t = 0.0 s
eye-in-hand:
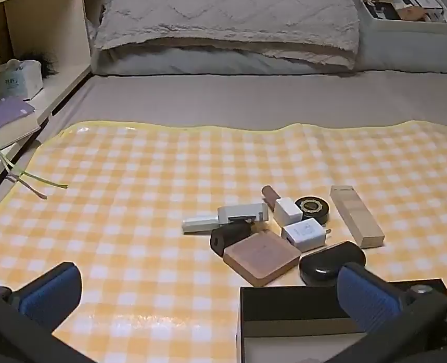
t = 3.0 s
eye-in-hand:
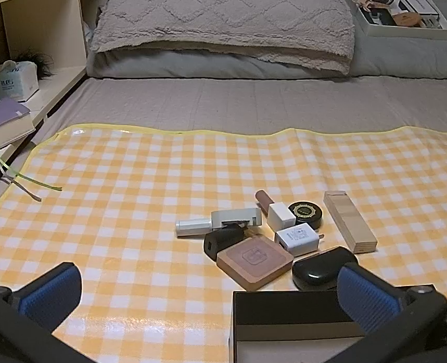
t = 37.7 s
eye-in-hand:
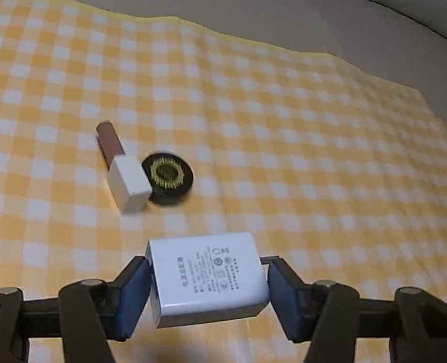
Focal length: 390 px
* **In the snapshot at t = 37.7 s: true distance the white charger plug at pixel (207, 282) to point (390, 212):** 38.1 cm
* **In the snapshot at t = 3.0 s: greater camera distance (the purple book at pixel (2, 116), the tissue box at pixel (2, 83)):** the tissue box
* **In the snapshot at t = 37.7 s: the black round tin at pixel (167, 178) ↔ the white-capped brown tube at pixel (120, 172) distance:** 4.7 cm
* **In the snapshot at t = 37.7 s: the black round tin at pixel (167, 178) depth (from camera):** 34.2 cm
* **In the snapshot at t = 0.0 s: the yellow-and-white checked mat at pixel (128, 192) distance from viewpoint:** 56.7 cm
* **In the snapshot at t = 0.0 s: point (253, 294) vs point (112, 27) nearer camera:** point (253, 294)
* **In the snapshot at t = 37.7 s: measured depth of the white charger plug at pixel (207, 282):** 13.9 cm
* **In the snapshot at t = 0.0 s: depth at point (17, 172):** 58.2 cm
